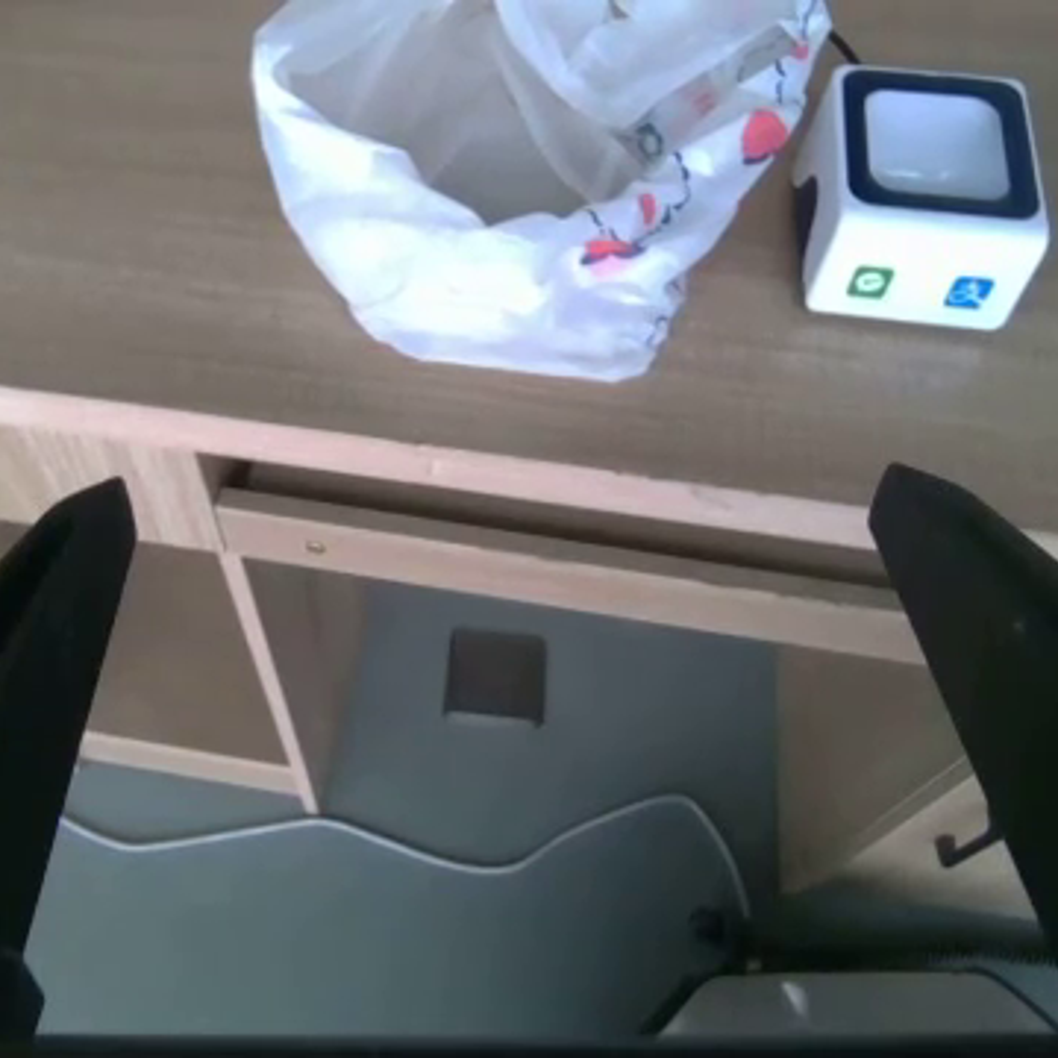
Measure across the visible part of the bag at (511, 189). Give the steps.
Real size: about 22.4 cm
Endpoints: (277, 189), (747, 189)
Apparent size = 747 - 277 = 470 px
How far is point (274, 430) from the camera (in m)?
0.439
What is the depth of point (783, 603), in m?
0.512
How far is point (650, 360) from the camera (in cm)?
45.3
